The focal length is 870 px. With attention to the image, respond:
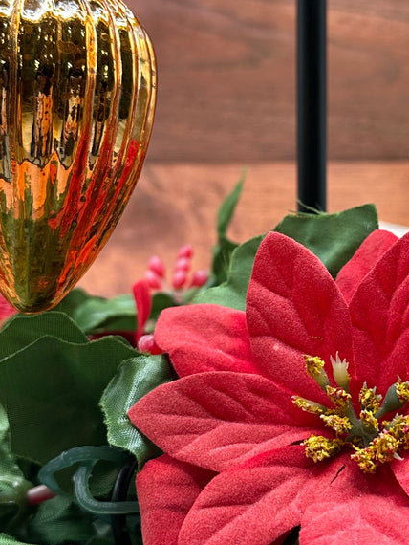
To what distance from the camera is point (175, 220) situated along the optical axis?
0.73 metres

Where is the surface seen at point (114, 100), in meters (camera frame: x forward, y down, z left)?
(0.22, -0.04, 0.02)

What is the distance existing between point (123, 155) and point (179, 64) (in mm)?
493

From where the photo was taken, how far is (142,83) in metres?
0.23

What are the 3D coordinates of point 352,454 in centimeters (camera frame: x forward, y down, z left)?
(21, 4, -4)

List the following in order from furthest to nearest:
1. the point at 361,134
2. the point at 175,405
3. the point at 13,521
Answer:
1. the point at 361,134
2. the point at 13,521
3. the point at 175,405

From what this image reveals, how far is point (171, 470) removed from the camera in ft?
0.70

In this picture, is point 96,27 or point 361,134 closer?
point 96,27

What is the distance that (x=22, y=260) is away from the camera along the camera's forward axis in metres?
0.23

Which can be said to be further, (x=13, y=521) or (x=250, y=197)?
(x=250, y=197)

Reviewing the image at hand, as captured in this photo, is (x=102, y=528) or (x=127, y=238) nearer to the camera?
(x=102, y=528)

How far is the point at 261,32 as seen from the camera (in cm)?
69

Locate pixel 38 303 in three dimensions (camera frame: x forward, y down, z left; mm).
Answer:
(240, 8, 45)

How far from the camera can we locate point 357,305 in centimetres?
22

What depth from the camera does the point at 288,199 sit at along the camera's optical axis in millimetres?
703

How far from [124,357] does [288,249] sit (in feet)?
0.18

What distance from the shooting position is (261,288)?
0.22m

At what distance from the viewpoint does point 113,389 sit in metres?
0.23

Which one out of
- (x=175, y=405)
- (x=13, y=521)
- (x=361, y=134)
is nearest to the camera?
(x=175, y=405)

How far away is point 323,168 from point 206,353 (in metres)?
0.12

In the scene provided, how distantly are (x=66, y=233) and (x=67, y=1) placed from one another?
58mm

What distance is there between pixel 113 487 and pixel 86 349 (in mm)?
38

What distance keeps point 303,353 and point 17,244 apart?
78 millimetres
